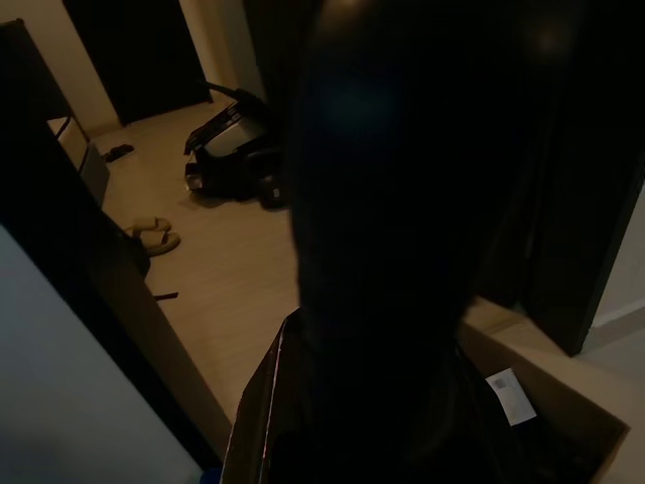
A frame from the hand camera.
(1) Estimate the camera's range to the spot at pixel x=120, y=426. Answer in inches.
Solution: 19.7 inches
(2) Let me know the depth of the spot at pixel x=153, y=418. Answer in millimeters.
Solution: 517 millimeters
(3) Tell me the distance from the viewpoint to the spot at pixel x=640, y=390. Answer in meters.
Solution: 0.781 meters
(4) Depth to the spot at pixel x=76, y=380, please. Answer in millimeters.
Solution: 442 millimeters
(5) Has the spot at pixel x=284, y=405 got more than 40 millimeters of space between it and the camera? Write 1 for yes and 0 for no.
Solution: 1
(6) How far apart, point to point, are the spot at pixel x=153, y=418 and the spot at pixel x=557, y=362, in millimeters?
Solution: 784 millimeters
